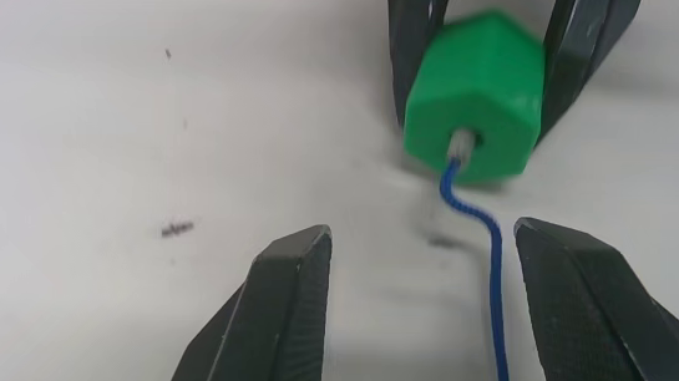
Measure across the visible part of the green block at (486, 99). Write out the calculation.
Actual size ≈ 2.9 cm
Opposite edges: (418, 74), (540, 120)
Size in the image = √((540 − 418)² + (120 − 74)²) = 130 px
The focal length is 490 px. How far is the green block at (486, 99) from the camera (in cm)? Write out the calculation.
Depth = focal length × actual size / size in the image = 490 × 2.9 / 130 = 10.9 cm
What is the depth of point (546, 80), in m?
0.112
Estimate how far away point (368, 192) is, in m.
0.122
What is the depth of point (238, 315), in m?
0.067
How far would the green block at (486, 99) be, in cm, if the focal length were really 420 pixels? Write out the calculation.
Depth = focal length × actual size / size in the image = 420 × 2.9 / 130 = 9.4 cm
